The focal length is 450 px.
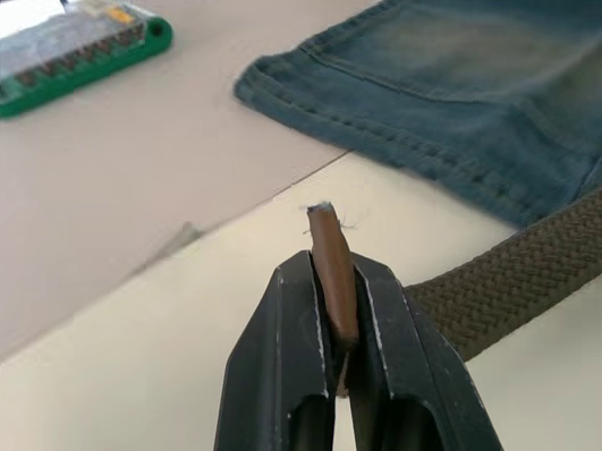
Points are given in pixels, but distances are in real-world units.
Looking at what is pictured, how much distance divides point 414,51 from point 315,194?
164 millimetres

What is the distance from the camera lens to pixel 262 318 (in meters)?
0.07

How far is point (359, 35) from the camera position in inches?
14.20

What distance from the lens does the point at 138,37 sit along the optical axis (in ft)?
1.22

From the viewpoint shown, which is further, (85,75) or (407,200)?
(85,75)

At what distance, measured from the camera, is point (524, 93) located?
0.27 metres

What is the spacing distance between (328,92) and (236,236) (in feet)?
0.44

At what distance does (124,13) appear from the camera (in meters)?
0.39

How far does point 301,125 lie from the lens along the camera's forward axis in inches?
10.90

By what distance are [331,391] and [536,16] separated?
364mm

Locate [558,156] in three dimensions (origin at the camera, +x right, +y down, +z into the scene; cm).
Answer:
(13.0, -3.5, 22.7)

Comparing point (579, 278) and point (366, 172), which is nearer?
point (579, 278)

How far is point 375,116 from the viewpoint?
276 millimetres

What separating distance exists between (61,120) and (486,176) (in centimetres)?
29.9

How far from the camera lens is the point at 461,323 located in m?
0.12

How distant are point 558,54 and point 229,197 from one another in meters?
0.23

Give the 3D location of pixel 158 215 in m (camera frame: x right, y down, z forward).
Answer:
(-0.077, -0.005, 0.240)

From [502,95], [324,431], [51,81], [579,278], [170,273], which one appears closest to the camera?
[324,431]

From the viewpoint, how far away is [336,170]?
0.25 m

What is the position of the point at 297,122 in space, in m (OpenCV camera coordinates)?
(-0.002, -0.063, 0.279)

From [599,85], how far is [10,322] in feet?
1.11

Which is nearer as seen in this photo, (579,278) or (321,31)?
(579,278)

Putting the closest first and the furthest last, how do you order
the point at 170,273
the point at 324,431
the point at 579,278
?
1. the point at 324,431
2. the point at 579,278
3. the point at 170,273
